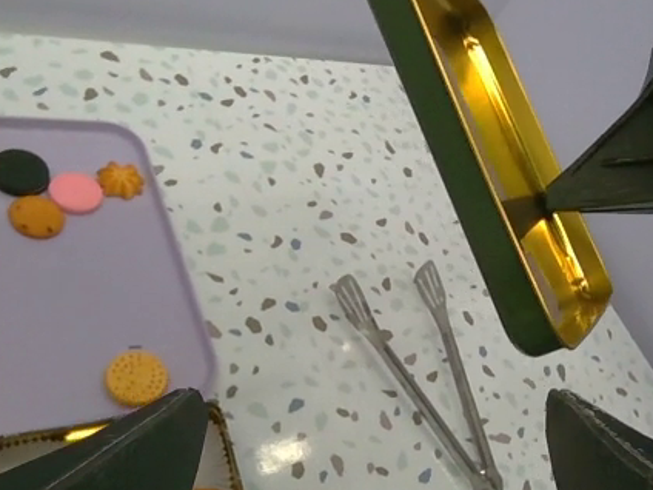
**Question:** Where, right or left, would the round dotted cookie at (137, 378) be in a top-bottom flipped copy of the picture?
1: right 2: left
**Answer:** 2

**Question:** Were the round dotted cookie dragged directly away from the gripper, would it drift right or left in this view?
1: right 2: left
**Answer:** 2

